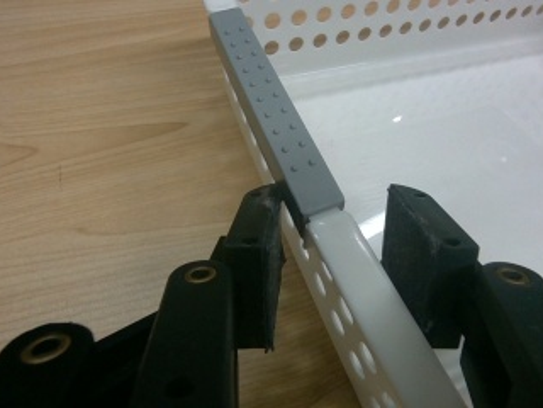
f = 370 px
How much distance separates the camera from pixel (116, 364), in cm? 6.5
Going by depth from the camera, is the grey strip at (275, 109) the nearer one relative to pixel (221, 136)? Yep.
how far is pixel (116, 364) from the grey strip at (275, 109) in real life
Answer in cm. 9.1
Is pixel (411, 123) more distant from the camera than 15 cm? Yep.
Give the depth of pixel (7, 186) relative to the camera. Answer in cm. 17.7
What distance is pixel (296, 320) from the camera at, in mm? 148
